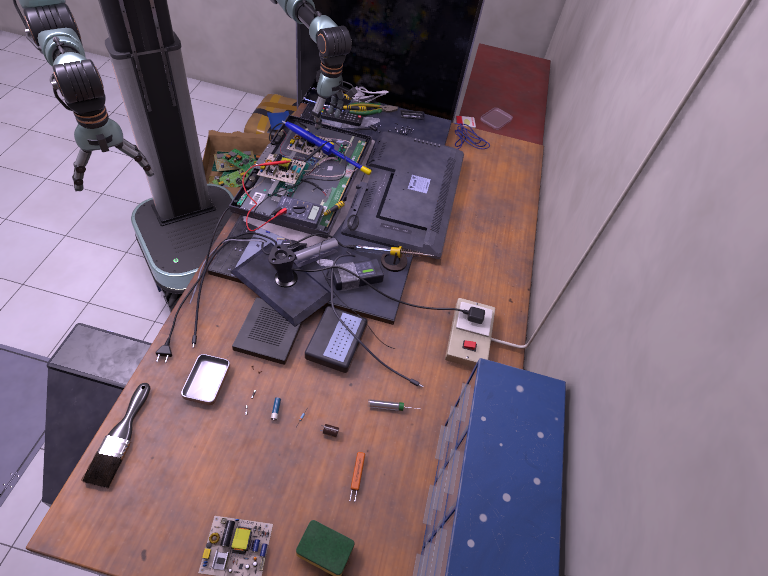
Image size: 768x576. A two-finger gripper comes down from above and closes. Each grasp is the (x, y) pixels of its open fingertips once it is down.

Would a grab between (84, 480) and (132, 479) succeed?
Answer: No

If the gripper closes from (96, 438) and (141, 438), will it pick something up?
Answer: Yes

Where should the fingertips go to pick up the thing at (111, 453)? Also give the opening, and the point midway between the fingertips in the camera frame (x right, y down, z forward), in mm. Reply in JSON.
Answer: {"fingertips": [[107, 429], [138, 436]], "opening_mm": 66, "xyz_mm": [-538, 300, 1096]}

